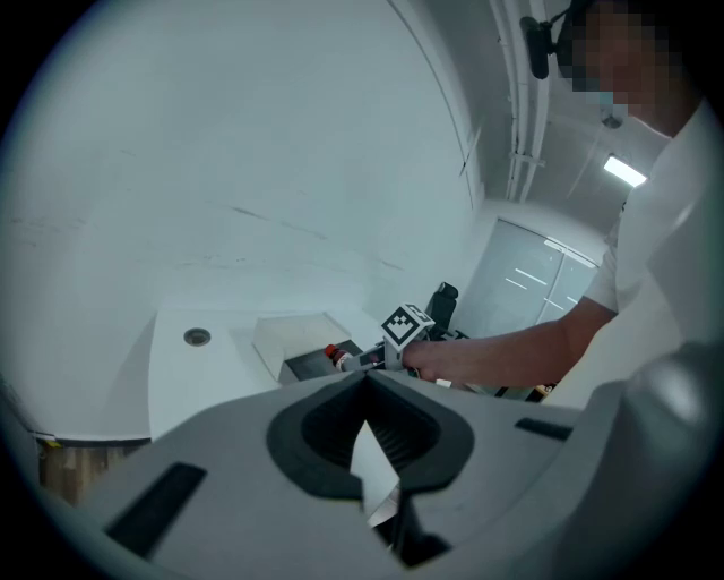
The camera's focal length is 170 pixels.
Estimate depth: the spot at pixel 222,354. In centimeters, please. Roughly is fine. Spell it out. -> thirty-one centimetres
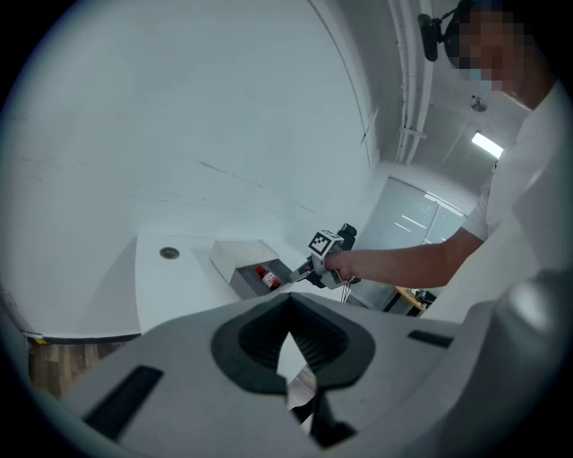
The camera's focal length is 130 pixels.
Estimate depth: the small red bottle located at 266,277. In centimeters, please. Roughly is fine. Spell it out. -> forty-five centimetres
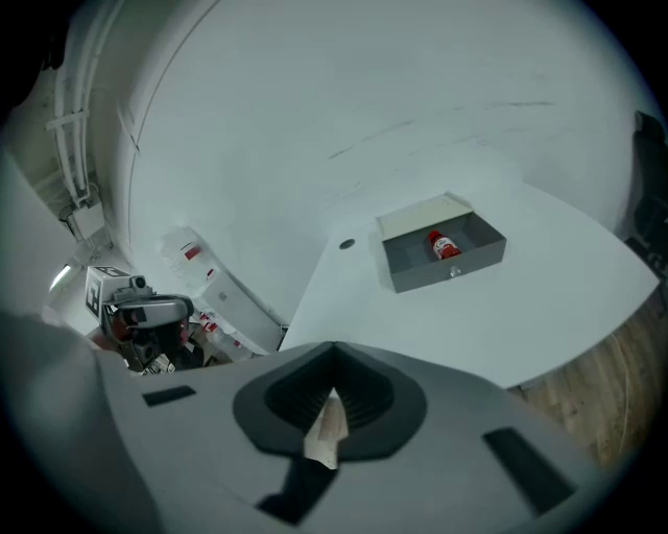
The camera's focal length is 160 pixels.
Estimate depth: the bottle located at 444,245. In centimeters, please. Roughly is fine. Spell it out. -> twenty-eight centimetres
